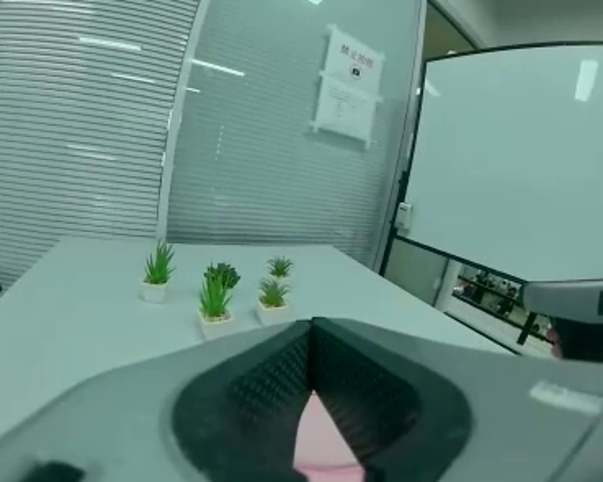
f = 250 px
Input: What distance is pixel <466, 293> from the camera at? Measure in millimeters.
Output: 2154 mm
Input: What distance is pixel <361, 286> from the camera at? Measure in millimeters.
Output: 737 mm
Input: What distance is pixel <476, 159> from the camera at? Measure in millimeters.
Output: 815 mm
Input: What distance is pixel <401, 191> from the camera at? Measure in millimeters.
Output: 1121 mm
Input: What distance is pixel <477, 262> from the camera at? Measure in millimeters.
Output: 847 mm
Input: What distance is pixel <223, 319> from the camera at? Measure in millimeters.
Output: 415 mm
